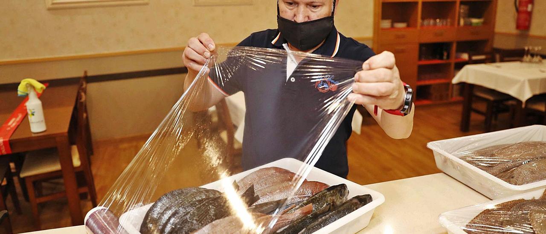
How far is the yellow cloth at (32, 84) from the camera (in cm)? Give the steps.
Edge pixels: (17, 90), (46, 86)
True size ~ 18.2 cm
Apparent size = sqrt((46 - 17)**2 + (90 - 86)**2) = 29 px
Focal length ~ 390 px
Distance from the camera = focal length * true size / apparent size = 390 * 18.2 / 29 = 244.8 cm
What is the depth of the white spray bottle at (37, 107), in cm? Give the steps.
Edge pixels: (30, 86), (39, 133)
True size ~ 28.0 cm
Apparent size = sqrt((39 - 30)**2 + (133 - 86)**2) = 48 px
Distance from the camera = focal length * true size / apparent size = 390 * 28.0 / 48 = 227.5 cm
